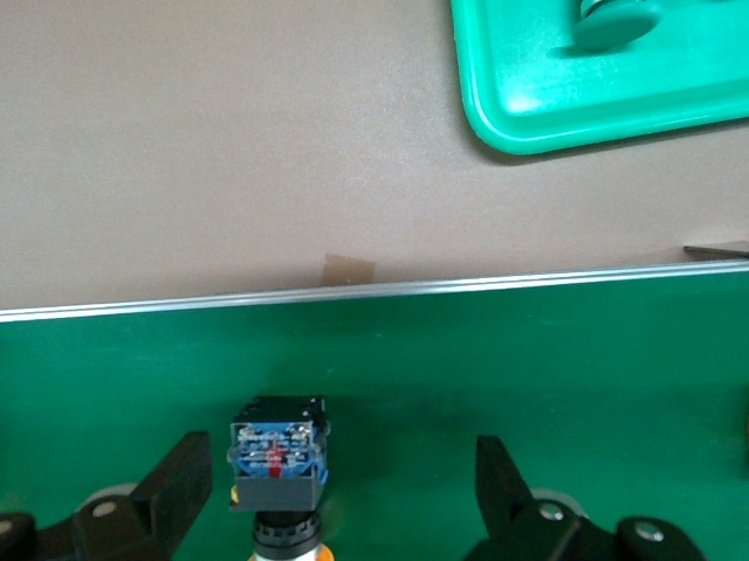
Input: how far left or right do the fingers have to go to be in line with the green tray at x=540, y=94
Output: 3.9 inches right.
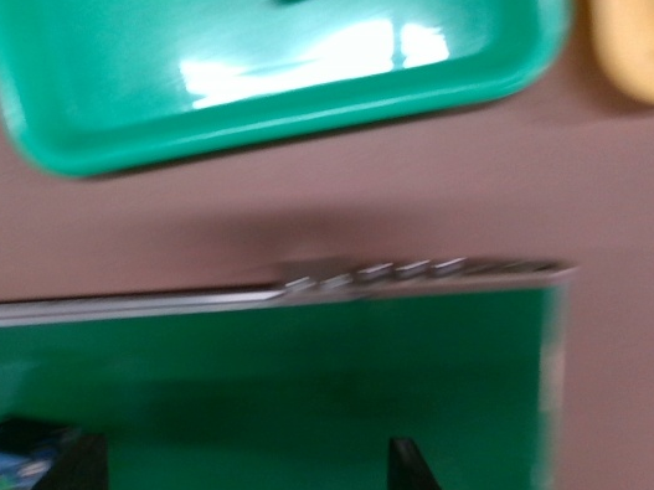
Input: how far left or right do the fingers have to go to be in line with the green tray at x=122, y=71
Output: 2.7 inches left.
